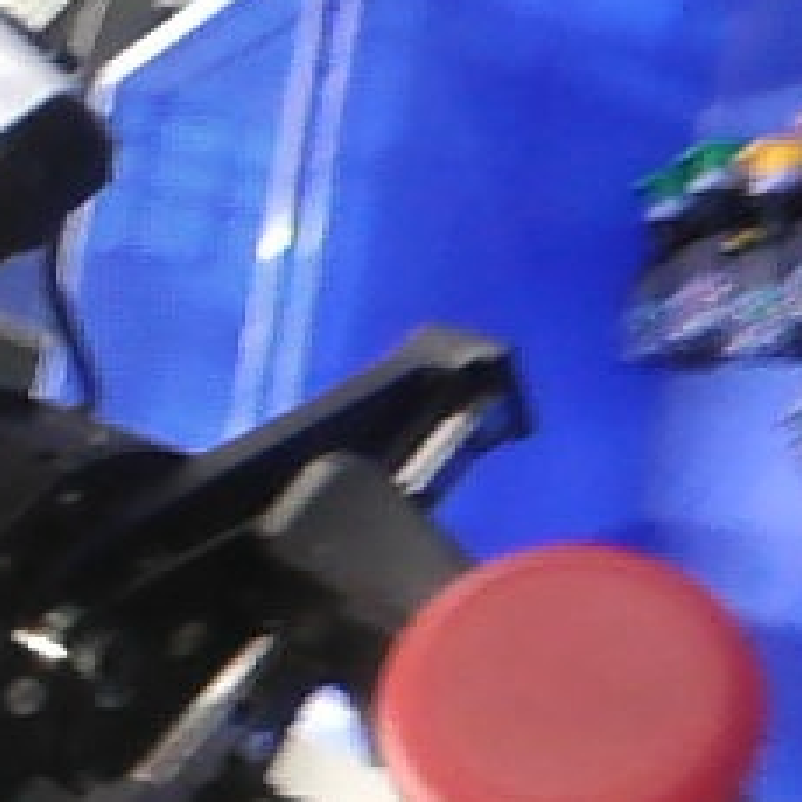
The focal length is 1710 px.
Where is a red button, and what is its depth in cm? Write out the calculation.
Location: (576, 695)
Edge pixels: (376, 714), (765, 714)
Size in the image = 765 - 376 = 389 px
Physical size ≈ 3.8 cm
Depth = focal length × physical size / size in the image = 1710 × 3.8 / 389 = 16.7 cm
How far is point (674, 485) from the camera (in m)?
0.663
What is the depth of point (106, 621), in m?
0.220
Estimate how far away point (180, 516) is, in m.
0.232
